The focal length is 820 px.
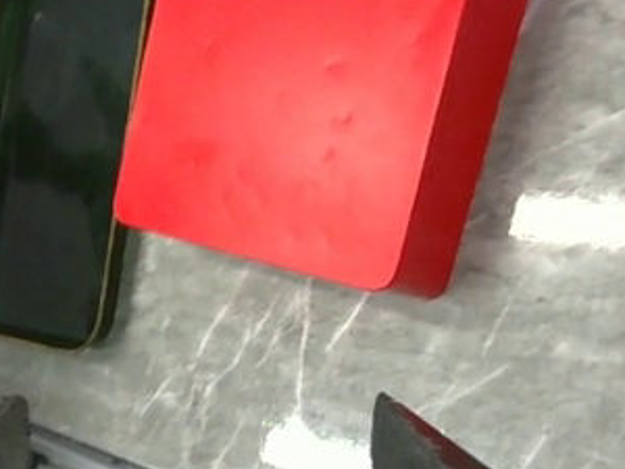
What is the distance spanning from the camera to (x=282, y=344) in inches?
19.76

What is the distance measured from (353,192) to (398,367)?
0.110 metres

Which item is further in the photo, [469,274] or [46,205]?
[46,205]

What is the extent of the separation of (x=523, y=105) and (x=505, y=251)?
0.253 ft

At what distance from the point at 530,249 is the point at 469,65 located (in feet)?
0.321

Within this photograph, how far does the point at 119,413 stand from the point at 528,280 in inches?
11.70

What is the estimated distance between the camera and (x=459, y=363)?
0.443 metres

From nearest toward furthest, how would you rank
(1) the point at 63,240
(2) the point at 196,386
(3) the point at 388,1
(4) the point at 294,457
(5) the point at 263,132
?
(3) the point at 388,1 → (5) the point at 263,132 → (4) the point at 294,457 → (2) the point at 196,386 → (1) the point at 63,240

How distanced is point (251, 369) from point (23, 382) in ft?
0.725

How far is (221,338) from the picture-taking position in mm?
527

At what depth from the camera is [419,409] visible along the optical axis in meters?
0.450

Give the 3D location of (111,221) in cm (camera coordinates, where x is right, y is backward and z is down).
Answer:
(-14.8, -59.3, -0.9)

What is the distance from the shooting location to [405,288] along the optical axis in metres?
0.418

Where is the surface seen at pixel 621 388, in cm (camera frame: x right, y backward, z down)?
(14.6, -40.0, 7.4)

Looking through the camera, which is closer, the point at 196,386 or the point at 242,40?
the point at 242,40

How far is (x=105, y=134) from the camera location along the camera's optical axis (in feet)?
2.005

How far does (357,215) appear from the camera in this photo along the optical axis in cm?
41.1

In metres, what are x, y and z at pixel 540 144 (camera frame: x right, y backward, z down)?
(0.116, -0.441, -0.045)

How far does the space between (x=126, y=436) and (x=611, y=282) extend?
1.089 feet

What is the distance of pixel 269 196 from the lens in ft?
1.441

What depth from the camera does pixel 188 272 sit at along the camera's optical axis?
54.9 cm

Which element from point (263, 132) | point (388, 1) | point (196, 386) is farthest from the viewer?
point (196, 386)
